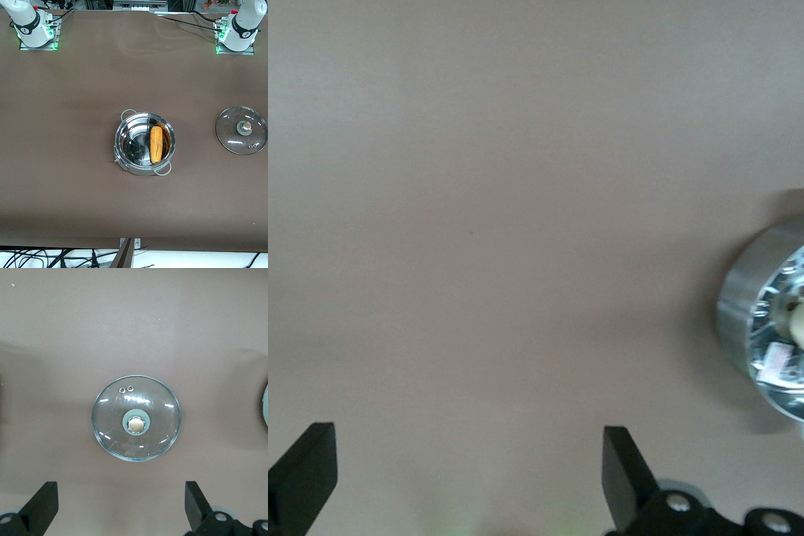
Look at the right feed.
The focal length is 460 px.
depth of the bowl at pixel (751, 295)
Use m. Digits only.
0.497
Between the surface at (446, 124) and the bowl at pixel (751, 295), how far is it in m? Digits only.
0.377
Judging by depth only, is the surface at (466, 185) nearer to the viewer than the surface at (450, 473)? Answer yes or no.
yes
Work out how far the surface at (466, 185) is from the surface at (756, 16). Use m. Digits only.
0.353
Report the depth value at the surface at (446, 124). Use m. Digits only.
0.493
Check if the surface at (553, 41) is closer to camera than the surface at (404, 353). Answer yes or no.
yes
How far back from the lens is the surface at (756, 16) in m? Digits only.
0.489
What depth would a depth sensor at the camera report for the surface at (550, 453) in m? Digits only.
0.606
